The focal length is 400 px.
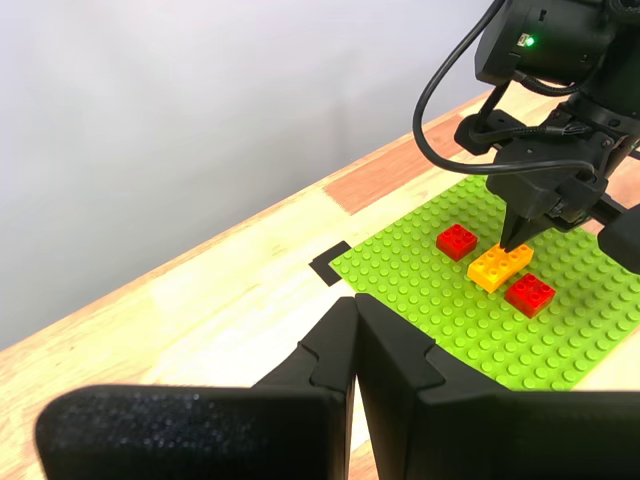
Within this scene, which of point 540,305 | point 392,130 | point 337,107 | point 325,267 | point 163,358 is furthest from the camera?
point 392,130

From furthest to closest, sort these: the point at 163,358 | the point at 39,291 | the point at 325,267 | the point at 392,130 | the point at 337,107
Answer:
the point at 392,130
the point at 337,107
the point at 39,291
the point at 325,267
the point at 163,358

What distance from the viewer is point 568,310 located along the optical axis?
0.389 m

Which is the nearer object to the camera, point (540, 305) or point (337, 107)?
point (540, 305)

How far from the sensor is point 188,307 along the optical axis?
464mm

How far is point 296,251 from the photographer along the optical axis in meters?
0.500

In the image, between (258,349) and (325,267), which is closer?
(258,349)

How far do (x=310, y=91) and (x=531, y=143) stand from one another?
89.6 cm

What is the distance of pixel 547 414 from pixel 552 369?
38.4cm

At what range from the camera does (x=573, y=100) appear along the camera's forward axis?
292 millimetres

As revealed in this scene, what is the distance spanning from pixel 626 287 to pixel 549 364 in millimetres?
132

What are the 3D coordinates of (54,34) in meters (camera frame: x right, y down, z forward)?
(-0.489, -0.382, 0.726)

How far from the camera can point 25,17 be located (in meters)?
0.692

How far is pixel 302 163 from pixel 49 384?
938 mm

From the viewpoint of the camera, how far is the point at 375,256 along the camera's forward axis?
1.554 ft

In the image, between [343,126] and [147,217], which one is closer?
[147,217]

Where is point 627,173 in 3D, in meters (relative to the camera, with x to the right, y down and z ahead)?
(0.407, -0.086, 0.510)

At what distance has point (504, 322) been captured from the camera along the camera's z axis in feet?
1.269

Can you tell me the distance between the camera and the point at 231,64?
94.2 cm

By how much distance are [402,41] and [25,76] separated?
968mm

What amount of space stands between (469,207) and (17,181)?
885 mm

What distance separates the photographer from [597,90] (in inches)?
11.02

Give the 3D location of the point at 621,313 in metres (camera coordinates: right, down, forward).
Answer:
(0.296, 0.072, 0.379)
